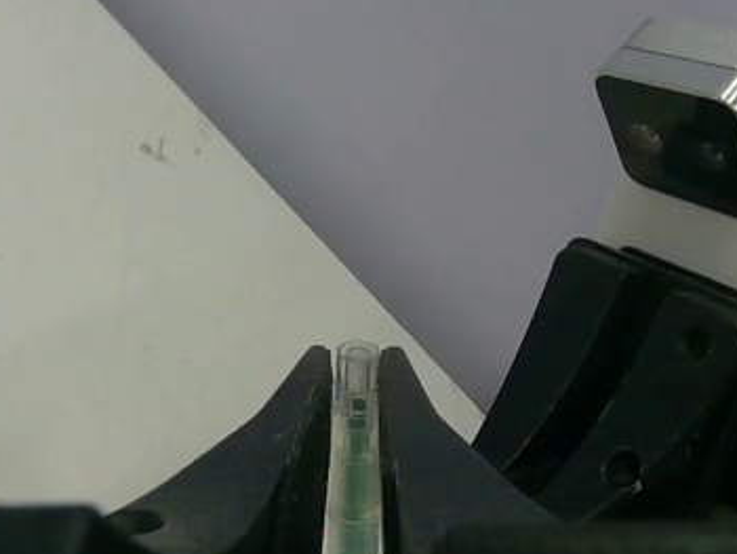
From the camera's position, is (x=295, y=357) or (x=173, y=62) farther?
(x=173, y=62)

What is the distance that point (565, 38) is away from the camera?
2.188ft

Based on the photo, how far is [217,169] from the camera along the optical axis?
0.73 meters

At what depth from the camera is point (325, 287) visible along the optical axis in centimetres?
71.7

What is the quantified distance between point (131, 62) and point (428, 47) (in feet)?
0.89

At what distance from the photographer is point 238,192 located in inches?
28.65

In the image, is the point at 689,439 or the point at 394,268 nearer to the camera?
the point at 689,439

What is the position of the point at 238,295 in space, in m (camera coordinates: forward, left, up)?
(0.638, 0.099, -0.014)

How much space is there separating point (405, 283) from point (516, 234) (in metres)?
0.12

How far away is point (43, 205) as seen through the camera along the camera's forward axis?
1.870ft

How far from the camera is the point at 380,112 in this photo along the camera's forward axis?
75.4 cm

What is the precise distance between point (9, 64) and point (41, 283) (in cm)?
22.0

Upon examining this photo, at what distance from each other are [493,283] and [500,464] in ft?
1.85

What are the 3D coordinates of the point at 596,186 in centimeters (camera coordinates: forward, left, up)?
(69.0, -19.4, 7.7)

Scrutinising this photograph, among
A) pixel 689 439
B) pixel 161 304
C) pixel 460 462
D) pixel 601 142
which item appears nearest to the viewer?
pixel 460 462

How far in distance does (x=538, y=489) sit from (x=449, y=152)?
1.858ft

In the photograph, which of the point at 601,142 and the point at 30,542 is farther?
the point at 601,142

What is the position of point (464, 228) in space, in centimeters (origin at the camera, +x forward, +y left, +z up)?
(75.1, -8.8, 4.4)

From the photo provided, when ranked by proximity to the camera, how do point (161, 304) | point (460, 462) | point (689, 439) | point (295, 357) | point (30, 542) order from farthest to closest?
1. point (295, 357)
2. point (161, 304)
3. point (689, 439)
4. point (460, 462)
5. point (30, 542)

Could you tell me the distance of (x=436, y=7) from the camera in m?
0.70

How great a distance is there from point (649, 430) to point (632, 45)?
9.2cm

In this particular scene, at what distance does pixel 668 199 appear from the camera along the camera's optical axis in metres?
0.21

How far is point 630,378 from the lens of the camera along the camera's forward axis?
188mm
